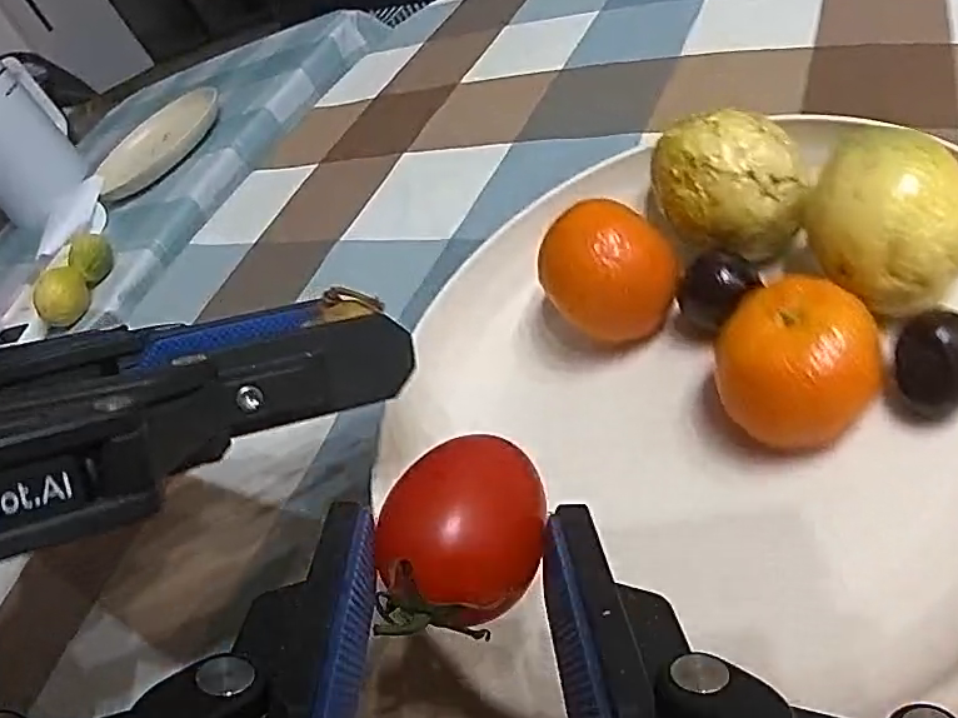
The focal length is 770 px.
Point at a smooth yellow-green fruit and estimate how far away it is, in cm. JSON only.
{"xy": [889, 215], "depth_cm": 16.5}
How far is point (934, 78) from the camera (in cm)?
24.9
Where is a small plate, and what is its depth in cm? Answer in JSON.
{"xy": [186, 119], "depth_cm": 86.6}
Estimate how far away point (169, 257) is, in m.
0.708
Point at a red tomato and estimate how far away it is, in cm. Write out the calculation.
Pixel: (465, 514)
Edge pixels: (430, 604), (504, 440)
Span in pixels = √((504 - 430)² + (604 - 440)²) = 180 px
True span ≈ 3.1 cm
Depth = focal length × true span / span in pixels = 770 × 3.1 / 180 = 13.3 cm
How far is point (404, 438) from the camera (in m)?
0.217
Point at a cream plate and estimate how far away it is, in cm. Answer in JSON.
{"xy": [868, 571], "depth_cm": 15.0}
